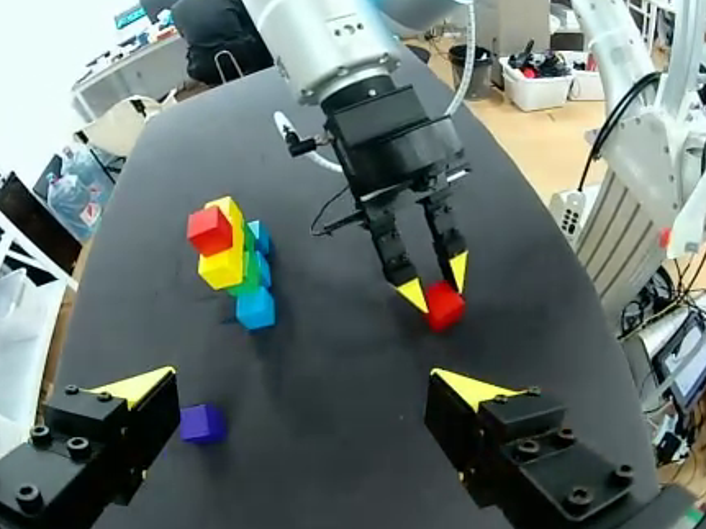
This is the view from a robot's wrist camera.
How far back from the lens is pixel column 261, row 112? [inches]
24.0
How far back from the lens is the purple cube at column 200, row 421? [inches]
10.3
How far back from the lens is pixel column 71, row 233? [inches]
64.6
